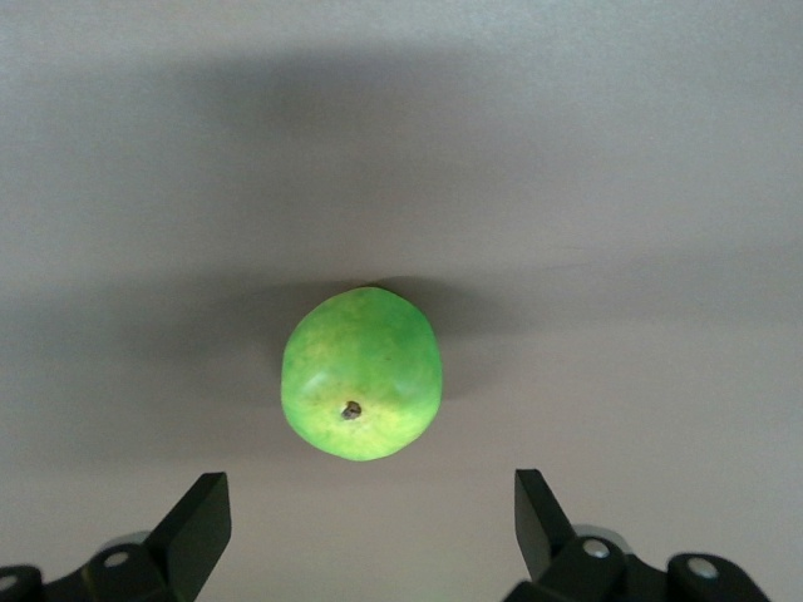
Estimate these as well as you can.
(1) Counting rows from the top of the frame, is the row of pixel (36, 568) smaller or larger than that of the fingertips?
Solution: Larger
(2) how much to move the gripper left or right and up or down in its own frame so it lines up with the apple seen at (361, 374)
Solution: Left by 0.007m; up by 0.024m
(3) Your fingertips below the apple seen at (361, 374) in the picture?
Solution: Yes
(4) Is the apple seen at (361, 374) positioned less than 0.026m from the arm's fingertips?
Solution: No
